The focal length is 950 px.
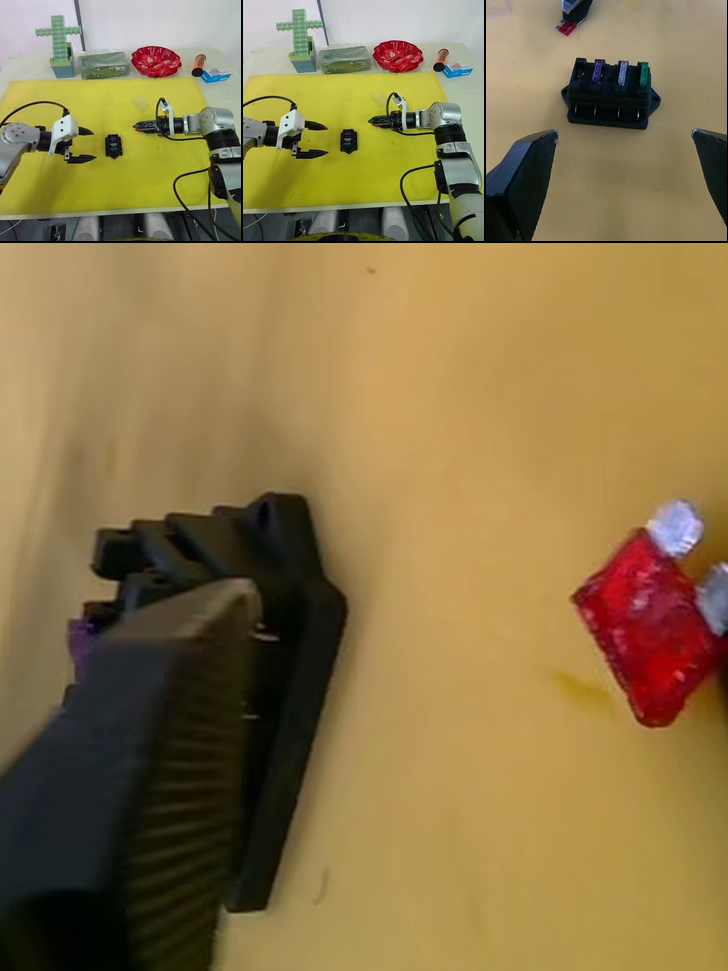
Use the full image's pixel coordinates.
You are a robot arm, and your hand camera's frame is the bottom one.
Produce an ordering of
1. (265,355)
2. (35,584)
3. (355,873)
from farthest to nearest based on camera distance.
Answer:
(35,584) > (265,355) > (355,873)

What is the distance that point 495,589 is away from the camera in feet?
0.412

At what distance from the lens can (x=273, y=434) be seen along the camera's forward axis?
18.7 centimetres

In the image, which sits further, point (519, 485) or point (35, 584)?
point (35, 584)

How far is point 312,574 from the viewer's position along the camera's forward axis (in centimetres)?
16.4

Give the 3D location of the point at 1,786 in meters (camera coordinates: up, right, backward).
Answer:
(-0.012, -0.025, -0.067)

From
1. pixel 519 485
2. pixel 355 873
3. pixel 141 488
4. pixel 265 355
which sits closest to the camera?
pixel 519 485

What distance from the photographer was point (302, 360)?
0.178m

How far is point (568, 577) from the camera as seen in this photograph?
4.48 inches

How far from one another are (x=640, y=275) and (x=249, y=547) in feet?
0.294

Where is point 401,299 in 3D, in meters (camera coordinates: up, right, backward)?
(0.049, 0.006, -0.149)

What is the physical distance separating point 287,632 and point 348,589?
12 millimetres

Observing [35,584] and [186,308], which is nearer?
[186,308]

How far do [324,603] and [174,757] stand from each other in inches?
3.40

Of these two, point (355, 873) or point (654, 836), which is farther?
point (355, 873)

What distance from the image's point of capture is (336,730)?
16.0cm

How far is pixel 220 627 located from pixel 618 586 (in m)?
0.041

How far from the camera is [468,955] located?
127 millimetres

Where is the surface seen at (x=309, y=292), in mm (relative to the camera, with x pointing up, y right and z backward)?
(60, -10, -177)

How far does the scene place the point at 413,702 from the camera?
0.463ft

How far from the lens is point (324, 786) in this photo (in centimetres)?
16.2

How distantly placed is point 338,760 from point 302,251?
0.097 m
